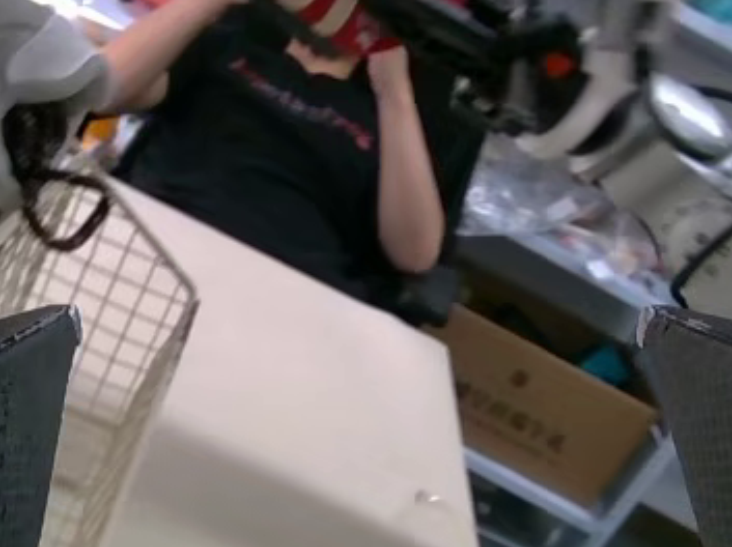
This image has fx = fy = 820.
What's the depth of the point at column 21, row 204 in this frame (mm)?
234 millimeters
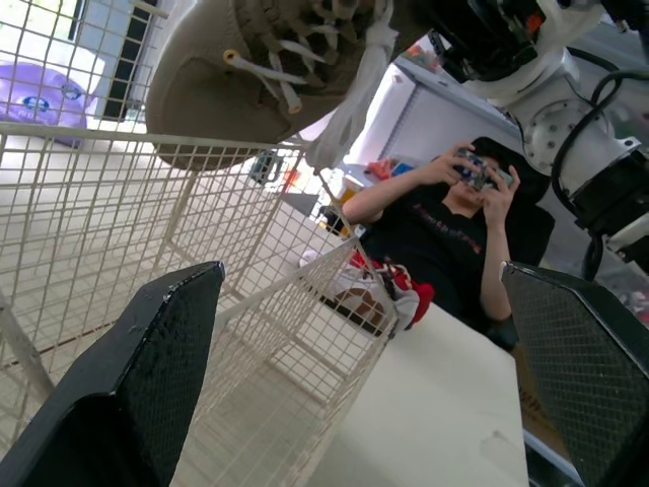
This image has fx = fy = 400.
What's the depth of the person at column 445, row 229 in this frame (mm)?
1108 millimeters
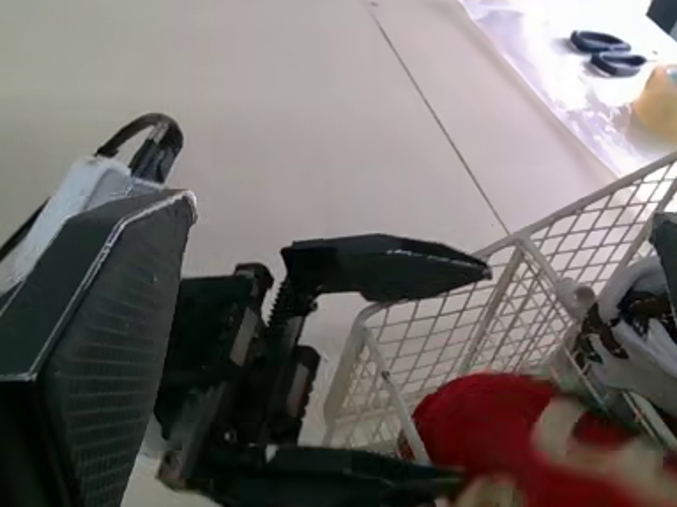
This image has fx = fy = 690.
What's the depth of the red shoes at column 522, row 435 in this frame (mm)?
235 millimeters
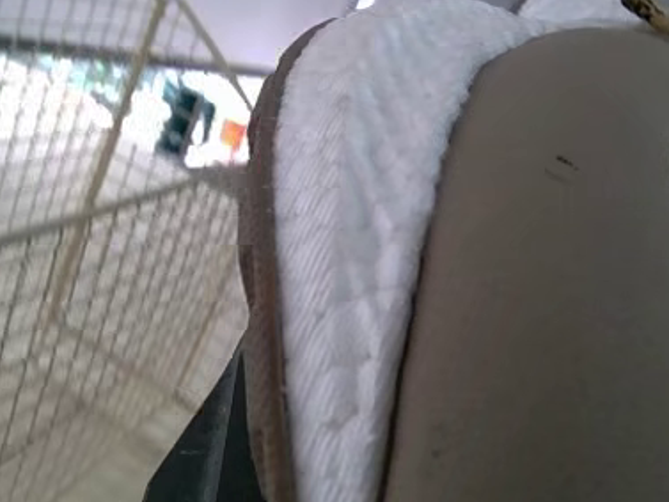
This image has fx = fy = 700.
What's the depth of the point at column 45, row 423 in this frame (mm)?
341 millimeters
